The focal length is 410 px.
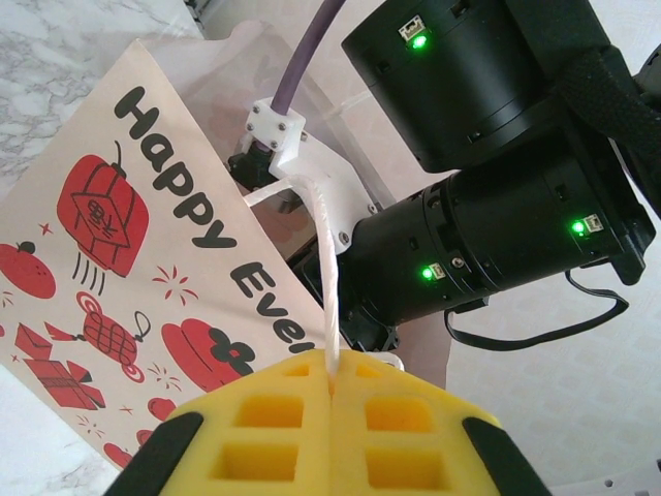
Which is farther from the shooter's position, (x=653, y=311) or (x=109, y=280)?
(x=653, y=311)

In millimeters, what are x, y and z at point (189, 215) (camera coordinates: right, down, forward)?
(-54, -12, 156)

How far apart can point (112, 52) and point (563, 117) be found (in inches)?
20.02

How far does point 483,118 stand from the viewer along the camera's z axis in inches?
5.00

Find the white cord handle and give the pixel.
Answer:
(327,269)

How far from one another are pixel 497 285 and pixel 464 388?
1.892 ft

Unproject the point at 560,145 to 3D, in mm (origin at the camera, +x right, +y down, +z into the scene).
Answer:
(78, -34, 135)

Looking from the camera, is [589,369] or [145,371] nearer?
[145,371]

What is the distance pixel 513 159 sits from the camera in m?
0.15

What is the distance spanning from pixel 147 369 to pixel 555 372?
59.0 cm

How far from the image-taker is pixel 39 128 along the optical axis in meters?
0.37

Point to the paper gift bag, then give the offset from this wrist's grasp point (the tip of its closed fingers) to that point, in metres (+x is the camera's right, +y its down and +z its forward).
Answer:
(156, 259), offset (-0.076, -0.024, 0.080)

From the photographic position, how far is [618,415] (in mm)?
579

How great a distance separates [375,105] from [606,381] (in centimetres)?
52.0

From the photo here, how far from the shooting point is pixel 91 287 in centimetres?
20.5

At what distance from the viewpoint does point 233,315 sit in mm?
176

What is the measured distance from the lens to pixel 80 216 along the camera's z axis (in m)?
0.18

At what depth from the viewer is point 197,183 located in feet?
0.48
